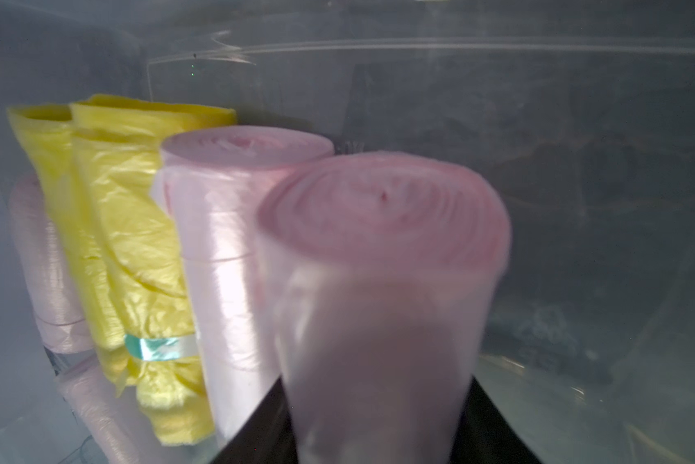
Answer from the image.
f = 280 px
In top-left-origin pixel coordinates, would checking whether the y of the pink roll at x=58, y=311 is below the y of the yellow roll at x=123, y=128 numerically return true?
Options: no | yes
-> no
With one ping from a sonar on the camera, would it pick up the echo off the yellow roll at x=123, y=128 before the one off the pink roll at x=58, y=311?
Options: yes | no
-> yes
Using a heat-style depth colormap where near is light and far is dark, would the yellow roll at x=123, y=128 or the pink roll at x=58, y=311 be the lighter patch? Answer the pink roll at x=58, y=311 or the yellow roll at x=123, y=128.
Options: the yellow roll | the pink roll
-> the yellow roll
